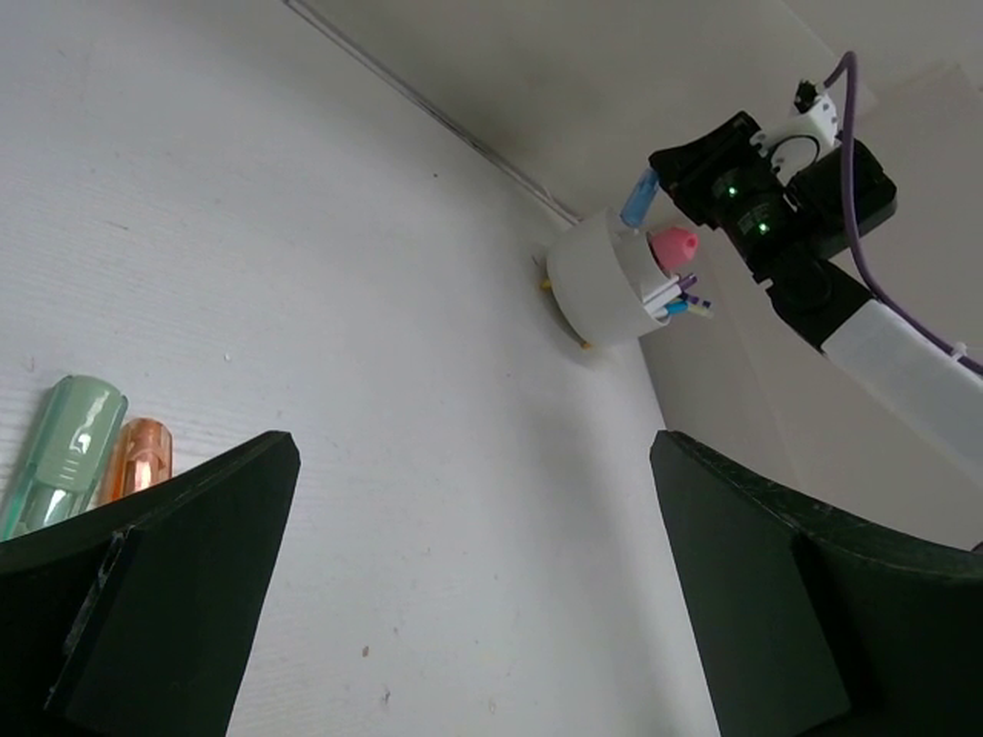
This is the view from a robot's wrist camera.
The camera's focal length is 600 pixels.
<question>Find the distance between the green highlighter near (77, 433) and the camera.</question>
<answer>around 0.233 m</answer>
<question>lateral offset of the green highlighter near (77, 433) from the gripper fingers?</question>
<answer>left 0.157 m</answer>
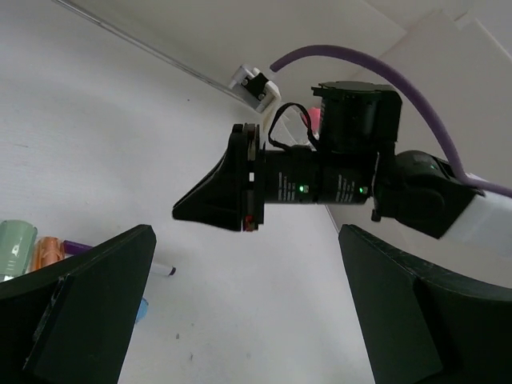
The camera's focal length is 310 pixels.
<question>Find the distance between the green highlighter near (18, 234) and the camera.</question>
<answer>around 0.253 m</answer>
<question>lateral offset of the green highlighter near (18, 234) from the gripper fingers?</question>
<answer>left 0.189 m</answer>
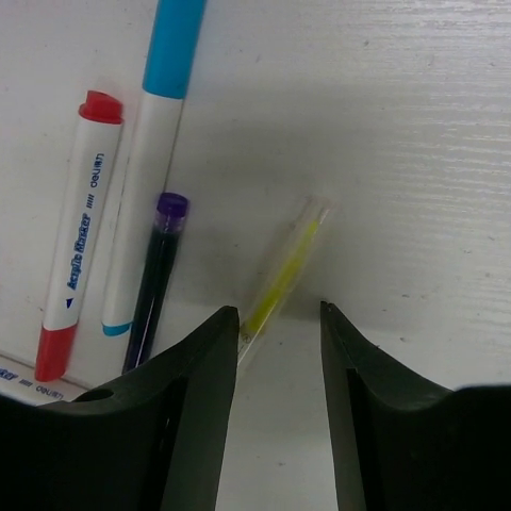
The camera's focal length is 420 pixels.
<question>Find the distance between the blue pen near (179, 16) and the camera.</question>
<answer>around 0.115 m</answer>
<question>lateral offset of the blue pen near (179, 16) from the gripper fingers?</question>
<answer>left 0.026 m</answer>
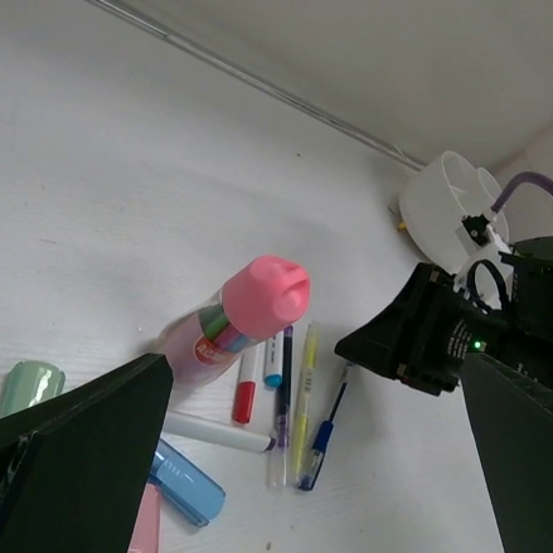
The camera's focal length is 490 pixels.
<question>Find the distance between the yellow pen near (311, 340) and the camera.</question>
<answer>around 0.450 m</answer>
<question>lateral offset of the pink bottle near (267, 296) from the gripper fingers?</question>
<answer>left 0.028 m</answer>
